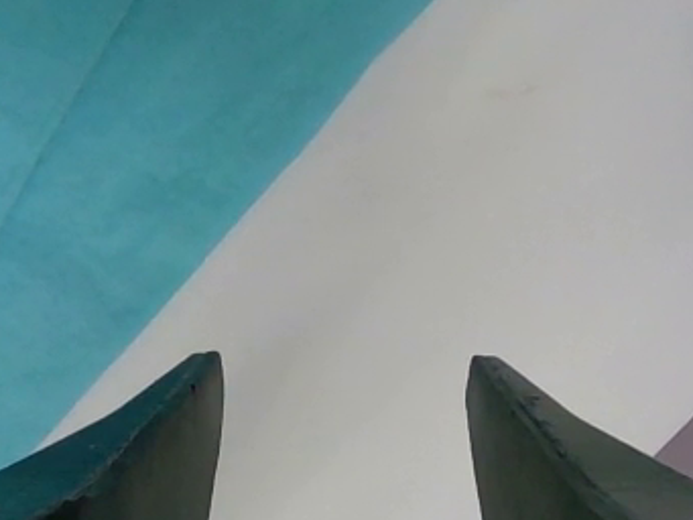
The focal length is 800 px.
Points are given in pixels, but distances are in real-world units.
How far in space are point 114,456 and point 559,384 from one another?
30.9 centimetres

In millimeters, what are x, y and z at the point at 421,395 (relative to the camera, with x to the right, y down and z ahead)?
(32, 57, 335)

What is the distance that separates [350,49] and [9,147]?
3.98 inches

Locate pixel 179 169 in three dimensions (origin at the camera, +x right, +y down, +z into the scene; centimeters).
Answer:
(-4.9, -2.7, 23.5)

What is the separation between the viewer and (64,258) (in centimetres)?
23.4

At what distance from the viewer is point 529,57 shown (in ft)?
0.894

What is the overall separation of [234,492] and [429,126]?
0.532 feet

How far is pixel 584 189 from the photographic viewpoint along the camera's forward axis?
1.034ft

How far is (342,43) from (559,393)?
8.41 inches

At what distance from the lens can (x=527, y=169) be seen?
297 millimetres

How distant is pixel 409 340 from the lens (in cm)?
31.6

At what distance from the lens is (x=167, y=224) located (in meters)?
0.242

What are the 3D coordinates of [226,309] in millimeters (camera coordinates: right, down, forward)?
(-41, 17, 270)

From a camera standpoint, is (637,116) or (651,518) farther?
(637,116)

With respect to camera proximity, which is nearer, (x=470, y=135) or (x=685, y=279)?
(x=470, y=135)

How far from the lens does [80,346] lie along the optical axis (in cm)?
25.1

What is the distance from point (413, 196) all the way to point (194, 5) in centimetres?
10.4

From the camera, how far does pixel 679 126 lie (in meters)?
0.319

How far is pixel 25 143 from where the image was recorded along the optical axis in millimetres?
213

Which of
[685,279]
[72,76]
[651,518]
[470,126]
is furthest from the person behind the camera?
[685,279]

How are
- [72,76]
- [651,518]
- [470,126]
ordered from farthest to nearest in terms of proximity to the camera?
[470,126] > [72,76] > [651,518]

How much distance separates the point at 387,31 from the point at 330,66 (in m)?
0.021

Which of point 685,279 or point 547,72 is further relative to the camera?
point 685,279
